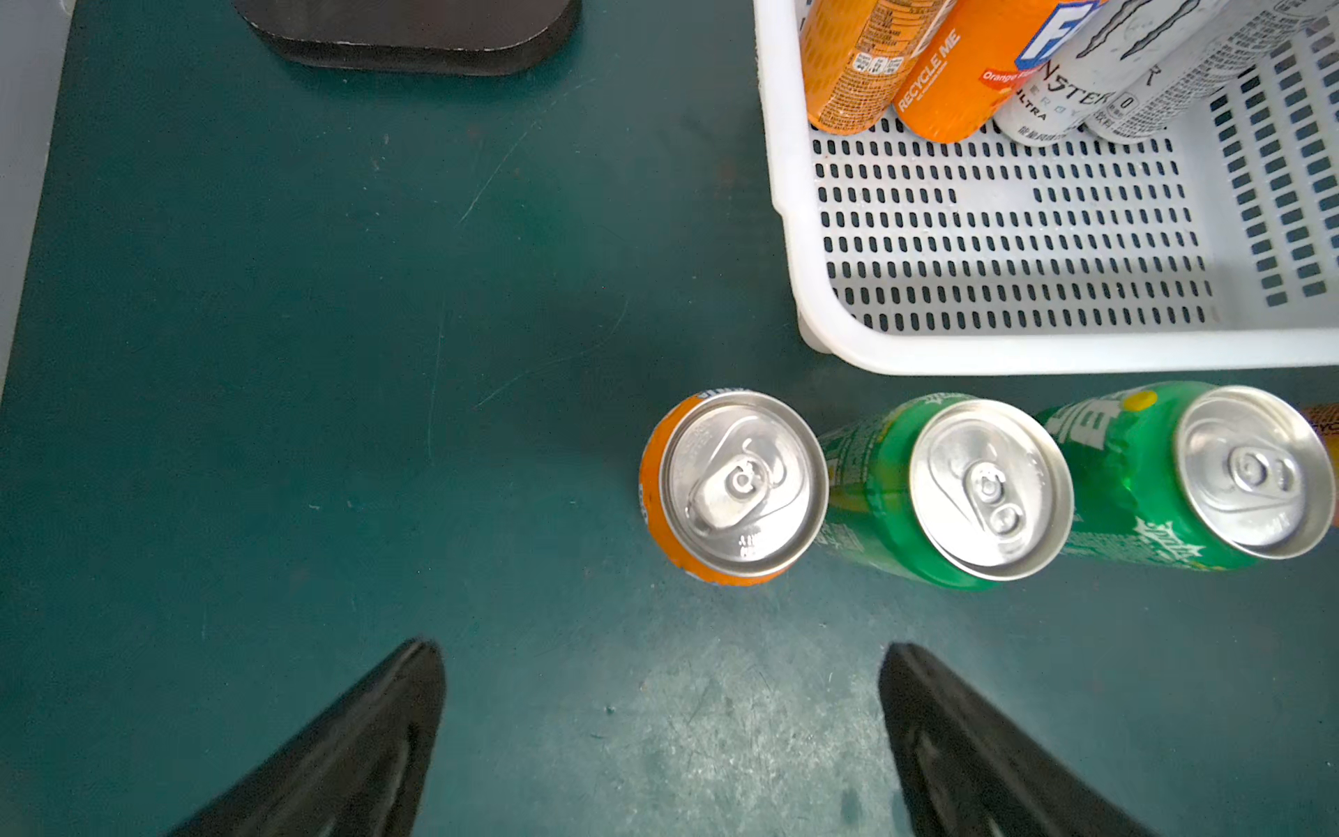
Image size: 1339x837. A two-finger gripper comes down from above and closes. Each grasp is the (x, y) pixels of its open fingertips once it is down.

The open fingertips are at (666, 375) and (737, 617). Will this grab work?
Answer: Yes

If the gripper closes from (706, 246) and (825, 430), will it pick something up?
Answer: No

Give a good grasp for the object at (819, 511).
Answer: [[695, 373], [745, 605]]

